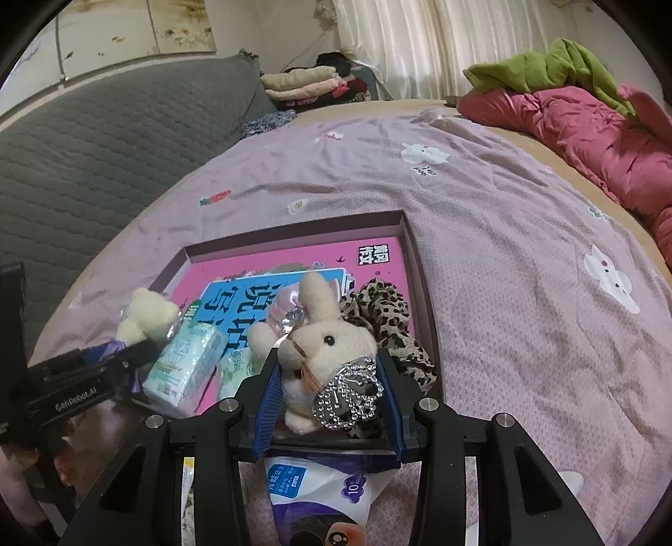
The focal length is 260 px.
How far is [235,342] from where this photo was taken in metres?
0.211

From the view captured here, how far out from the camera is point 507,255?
21.5 cm

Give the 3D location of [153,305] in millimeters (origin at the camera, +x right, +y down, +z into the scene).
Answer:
(-152, 15, 184)

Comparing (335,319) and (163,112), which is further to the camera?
(163,112)

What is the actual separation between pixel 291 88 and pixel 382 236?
1716 mm

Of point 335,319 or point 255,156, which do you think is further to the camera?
point 255,156

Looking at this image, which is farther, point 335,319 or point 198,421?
point 335,319

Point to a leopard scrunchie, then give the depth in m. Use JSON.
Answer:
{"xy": [382, 311], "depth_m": 0.154}

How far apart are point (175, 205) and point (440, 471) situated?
2.220 feet

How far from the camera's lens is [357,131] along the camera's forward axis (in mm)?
625

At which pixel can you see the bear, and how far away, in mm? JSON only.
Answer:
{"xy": [147, 313], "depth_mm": 179}

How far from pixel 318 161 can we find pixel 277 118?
0.983 m

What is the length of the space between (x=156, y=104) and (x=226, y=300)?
3.171 ft

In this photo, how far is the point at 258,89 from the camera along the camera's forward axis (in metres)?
1.252

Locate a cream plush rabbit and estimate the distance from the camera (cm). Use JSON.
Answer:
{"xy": [324, 340], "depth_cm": 11.0}

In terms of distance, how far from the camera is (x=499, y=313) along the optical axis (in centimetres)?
17.6

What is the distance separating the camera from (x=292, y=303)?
15.3 centimetres

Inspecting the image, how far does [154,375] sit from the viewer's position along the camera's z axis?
166 millimetres

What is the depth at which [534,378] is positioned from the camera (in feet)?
0.444

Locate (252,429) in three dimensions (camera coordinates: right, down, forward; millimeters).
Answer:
(-24, 43, 68)
